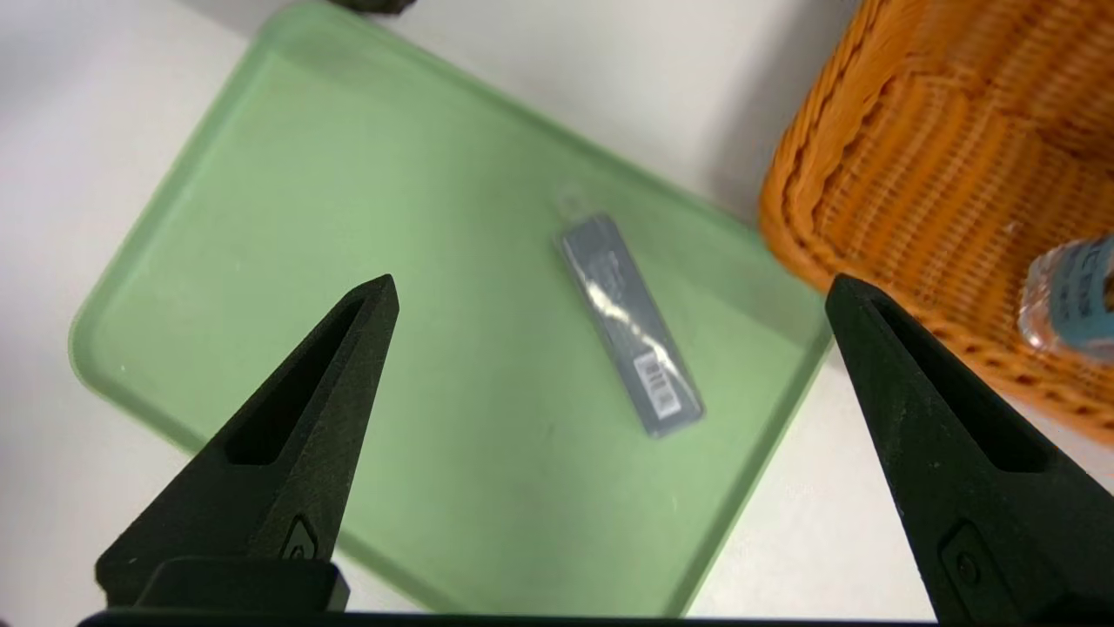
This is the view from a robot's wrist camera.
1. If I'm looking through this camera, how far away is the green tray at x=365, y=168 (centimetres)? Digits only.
33.9
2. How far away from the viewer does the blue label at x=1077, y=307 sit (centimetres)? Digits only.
26.4
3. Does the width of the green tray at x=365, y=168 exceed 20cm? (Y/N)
Y
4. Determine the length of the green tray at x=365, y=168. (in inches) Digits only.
15.3
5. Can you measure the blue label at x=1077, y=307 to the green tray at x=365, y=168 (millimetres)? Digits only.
379
